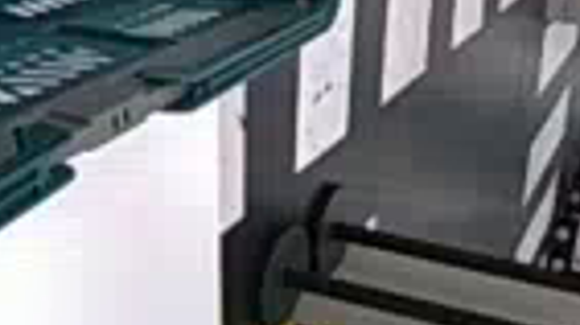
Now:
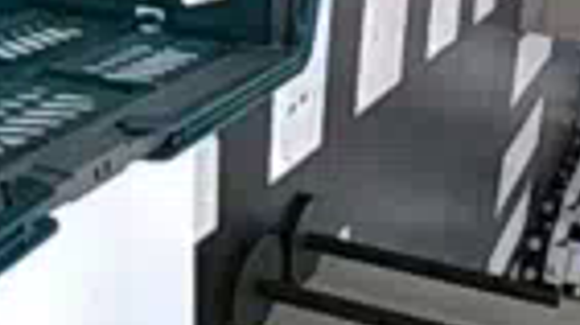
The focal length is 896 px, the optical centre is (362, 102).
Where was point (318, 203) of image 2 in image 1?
[345, 193]
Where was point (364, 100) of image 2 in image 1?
[389, 90]
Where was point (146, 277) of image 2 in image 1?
[171, 253]
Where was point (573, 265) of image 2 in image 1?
out of view
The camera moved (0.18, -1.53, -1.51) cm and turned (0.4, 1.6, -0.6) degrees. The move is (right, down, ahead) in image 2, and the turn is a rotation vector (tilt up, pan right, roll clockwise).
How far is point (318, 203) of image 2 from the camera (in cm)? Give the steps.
In image 1: (345, 193)
Lens distortion: small
Without the rotation = (345, 193) rotated by (-0.4, -1.6, 0.6) degrees = (319, 199)
Disparity in y = 199 − 203 = -4 px, too small to triangulate
Estimated depth ≈ 320.0 cm
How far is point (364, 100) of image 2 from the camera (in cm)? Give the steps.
In image 1: (389, 90)
Lens distortion: small
Without the rotation = (389, 90) rotated by (-0.4, -1.6, 0.6) degrees = (364, 96)
Disparity in y = 96 − 100 = -4 px, too small to triangulate
Estimated depth ≈ 347.0 cm
